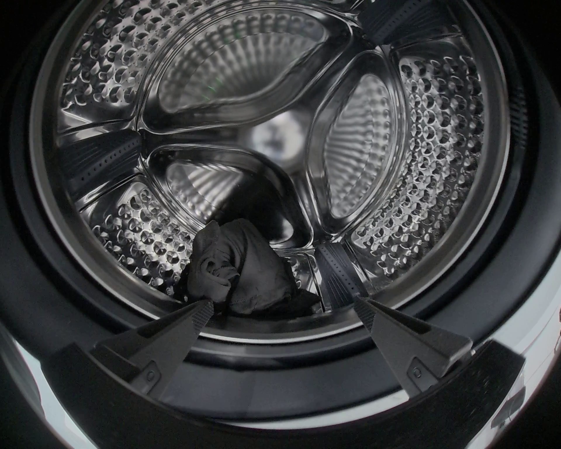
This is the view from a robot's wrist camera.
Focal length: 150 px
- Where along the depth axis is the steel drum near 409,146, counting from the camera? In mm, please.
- Close to 214mm.
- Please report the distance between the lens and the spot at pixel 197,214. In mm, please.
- The spot at pixel 197,214 sits about 300mm away.
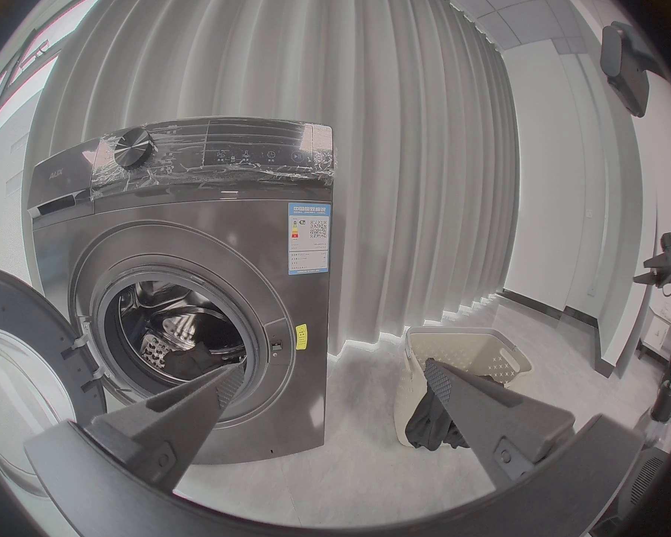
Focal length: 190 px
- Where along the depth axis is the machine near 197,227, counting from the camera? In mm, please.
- Close to 229mm.
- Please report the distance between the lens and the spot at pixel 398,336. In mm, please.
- The spot at pixel 398,336 sits about 1101mm away.
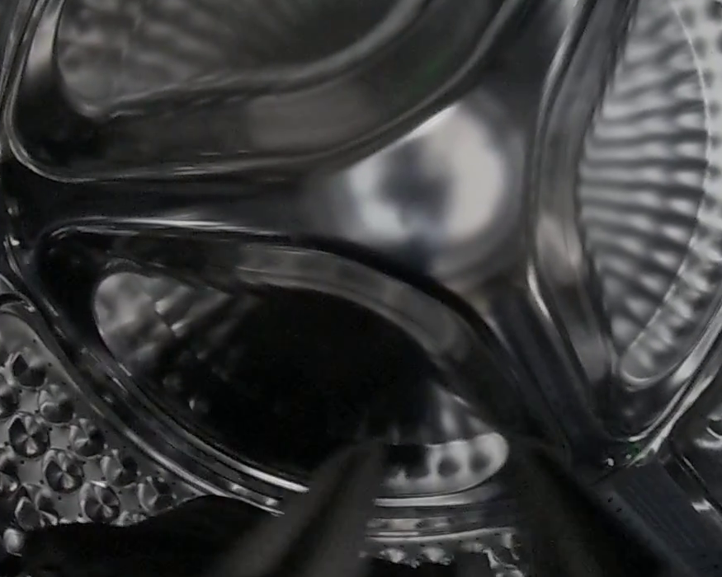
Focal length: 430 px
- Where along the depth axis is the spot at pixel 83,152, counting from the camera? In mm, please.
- Close to 211mm.
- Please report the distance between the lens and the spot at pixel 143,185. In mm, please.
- The spot at pixel 143,185 sits about 204mm away.
